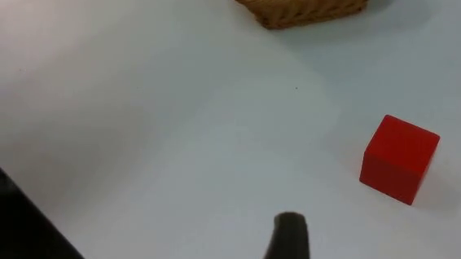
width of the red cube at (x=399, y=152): 2.0 inches
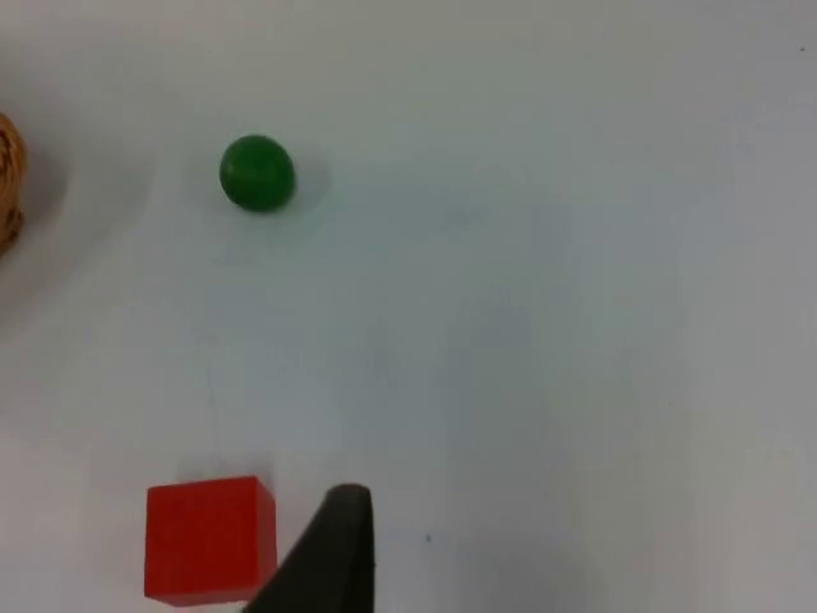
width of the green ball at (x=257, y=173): 1.7 inches
